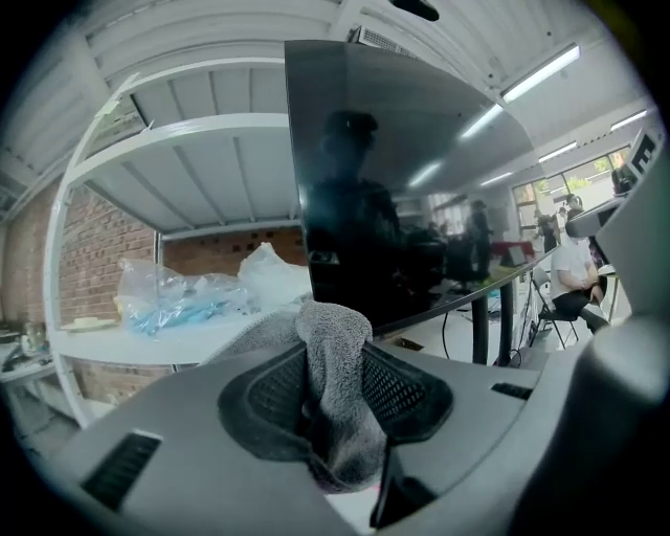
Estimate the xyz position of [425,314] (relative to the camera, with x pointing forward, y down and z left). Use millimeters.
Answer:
(207, 71, -133)

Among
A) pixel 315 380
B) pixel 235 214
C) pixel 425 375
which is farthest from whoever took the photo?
pixel 235 214

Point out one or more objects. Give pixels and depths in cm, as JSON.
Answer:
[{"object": "screen", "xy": [398, 177], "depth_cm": 19.5}, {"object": "cloth", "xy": [333, 327], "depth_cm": 9.6}]

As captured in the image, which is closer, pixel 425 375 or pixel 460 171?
pixel 425 375

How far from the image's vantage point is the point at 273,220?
30.71 inches

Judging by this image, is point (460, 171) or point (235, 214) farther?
point (235, 214)

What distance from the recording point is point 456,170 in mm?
216

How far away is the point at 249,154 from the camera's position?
318 millimetres

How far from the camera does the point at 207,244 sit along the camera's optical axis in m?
0.69

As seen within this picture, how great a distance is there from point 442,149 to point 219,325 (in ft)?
1.57

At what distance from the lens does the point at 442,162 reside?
211mm

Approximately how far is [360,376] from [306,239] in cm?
14.2

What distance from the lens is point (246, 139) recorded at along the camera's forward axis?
267mm

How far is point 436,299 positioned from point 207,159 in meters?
0.56

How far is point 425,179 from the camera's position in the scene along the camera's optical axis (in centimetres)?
20.3

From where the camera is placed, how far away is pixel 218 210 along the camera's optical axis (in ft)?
1.83

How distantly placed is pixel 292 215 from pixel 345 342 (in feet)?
2.62

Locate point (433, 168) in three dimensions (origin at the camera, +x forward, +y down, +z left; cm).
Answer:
(20.7, -15.9, -16.1)
